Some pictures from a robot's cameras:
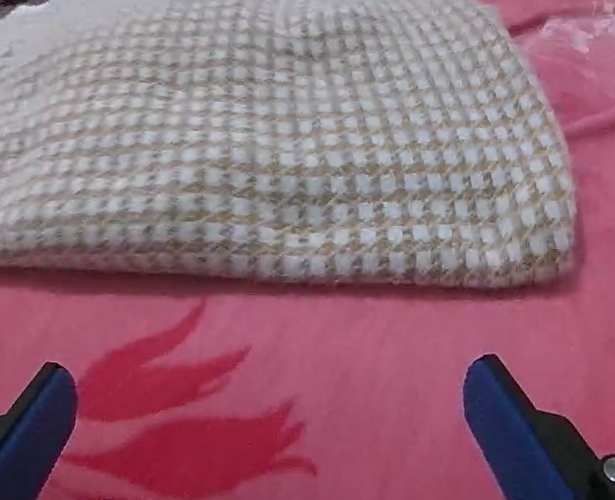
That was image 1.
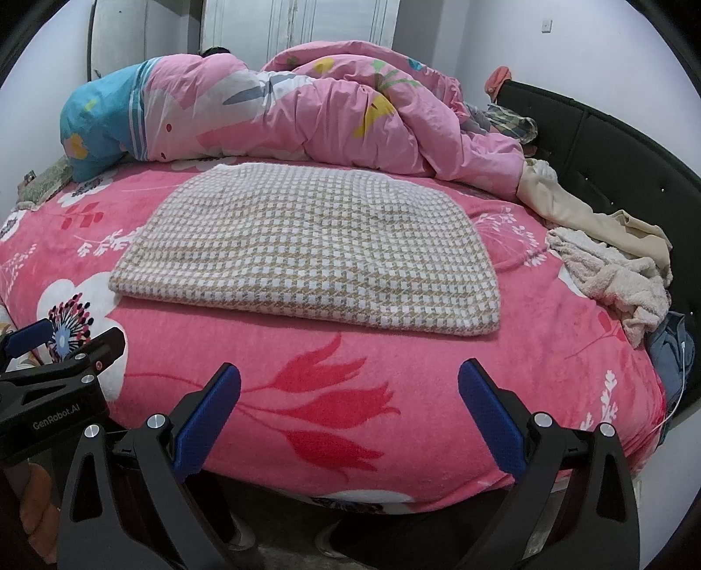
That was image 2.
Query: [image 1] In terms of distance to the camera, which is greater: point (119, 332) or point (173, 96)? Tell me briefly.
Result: Point (173, 96), by depth.
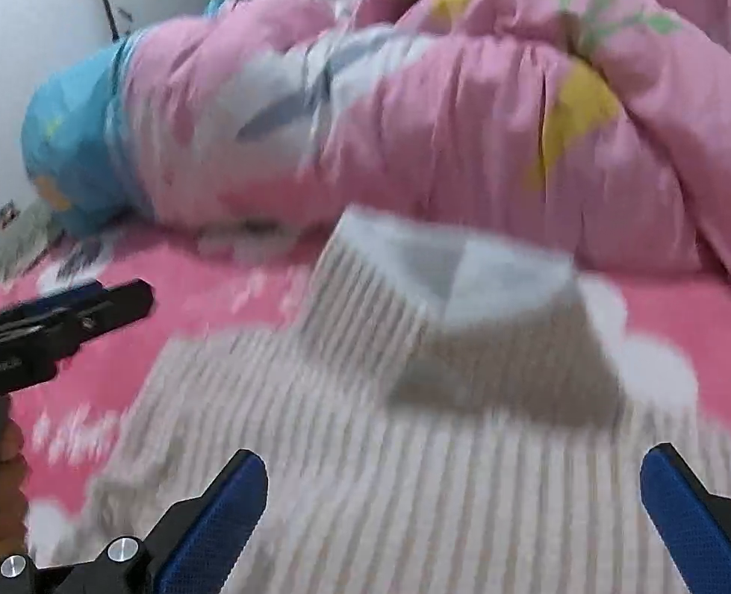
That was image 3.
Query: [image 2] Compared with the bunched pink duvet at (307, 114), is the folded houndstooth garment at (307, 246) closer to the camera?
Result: Yes.
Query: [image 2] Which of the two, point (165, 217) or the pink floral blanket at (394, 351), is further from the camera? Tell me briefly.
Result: Probably point (165, 217).
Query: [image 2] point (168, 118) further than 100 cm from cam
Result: No.
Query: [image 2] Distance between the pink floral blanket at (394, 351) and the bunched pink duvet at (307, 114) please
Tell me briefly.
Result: 49.5 cm
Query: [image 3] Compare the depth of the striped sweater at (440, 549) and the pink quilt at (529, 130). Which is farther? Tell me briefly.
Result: The pink quilt, by depth.
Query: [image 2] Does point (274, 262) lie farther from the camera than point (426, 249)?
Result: No.
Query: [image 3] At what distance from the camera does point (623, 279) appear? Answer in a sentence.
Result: I'd say 35.9 cm.
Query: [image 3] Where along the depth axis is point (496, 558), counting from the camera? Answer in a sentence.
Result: Point (496, 558) sits about 18.7 cm away.
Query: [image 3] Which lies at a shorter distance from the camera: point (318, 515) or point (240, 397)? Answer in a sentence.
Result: Point (318, 515) sits closer.
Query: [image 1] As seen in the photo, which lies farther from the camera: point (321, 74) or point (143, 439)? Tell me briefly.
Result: Point (321, 74), by depth.
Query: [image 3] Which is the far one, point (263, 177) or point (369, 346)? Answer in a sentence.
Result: That would be point (263, 177).
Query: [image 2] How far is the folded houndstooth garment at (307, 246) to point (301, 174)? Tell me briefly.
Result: ~15.5 cm
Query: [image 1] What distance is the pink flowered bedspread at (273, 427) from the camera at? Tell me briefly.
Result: Looks like 19.3 cm.
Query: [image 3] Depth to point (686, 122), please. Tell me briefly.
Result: 27.9 cm from the camera.
